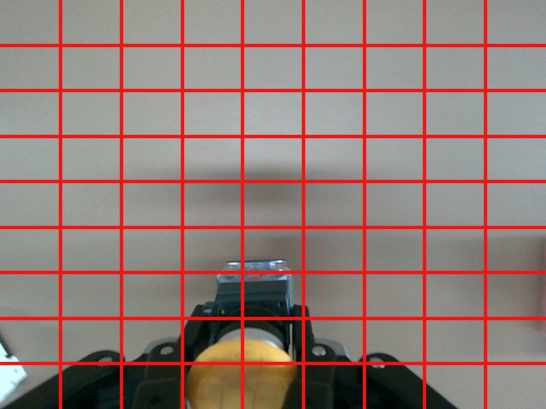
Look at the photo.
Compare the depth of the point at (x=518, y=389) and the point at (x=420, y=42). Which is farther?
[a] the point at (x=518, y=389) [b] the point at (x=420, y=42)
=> a
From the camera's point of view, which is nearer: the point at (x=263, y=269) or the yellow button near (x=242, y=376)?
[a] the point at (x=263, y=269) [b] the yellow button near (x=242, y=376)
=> b
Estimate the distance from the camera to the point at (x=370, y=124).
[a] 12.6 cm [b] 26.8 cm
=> b
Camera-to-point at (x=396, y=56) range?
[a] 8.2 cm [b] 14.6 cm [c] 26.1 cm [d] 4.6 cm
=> c
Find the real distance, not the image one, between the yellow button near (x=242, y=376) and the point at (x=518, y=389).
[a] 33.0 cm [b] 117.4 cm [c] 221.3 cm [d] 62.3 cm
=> a
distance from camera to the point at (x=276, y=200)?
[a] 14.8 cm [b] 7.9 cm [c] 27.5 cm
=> c
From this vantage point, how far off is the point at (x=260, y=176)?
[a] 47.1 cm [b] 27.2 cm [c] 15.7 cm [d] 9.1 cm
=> b
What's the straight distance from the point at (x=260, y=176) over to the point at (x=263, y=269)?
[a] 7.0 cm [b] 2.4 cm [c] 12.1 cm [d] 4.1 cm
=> c
